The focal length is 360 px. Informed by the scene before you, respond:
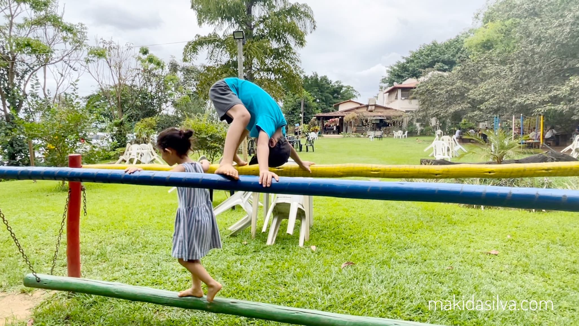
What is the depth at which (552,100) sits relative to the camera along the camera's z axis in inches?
536

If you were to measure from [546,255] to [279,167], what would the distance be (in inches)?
117

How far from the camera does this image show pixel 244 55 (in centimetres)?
1390

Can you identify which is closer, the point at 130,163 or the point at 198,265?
the point at 198,265

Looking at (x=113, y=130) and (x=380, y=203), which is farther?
(x=113, y=130)

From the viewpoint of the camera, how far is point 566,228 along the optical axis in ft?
14.2

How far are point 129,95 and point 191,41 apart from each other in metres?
5.81

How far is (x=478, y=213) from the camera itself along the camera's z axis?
5.16 m

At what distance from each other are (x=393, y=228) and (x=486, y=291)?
5.56ft

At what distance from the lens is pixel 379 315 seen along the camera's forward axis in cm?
246

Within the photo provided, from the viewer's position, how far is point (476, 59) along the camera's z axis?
65.2 ft

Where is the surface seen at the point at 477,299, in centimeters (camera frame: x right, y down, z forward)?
(139, 101, 265)

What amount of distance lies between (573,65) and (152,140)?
15.7 metres

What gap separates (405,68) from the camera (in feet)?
144

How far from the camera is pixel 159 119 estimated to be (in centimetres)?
1866

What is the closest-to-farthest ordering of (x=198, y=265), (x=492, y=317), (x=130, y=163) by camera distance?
(x=198, y=265), (x=492, y=317), (x=130, y=163)

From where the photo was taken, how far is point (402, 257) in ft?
11.3

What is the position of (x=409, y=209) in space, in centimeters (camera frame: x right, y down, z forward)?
(183, 71, 545)

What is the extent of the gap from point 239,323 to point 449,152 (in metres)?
12.5

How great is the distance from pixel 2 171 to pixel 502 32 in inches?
959

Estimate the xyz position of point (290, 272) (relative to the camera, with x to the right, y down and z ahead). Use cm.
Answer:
(0, 96, 313)

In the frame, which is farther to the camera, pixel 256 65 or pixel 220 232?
pixel 256 65

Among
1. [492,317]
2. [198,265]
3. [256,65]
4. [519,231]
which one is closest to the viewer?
[198,265]
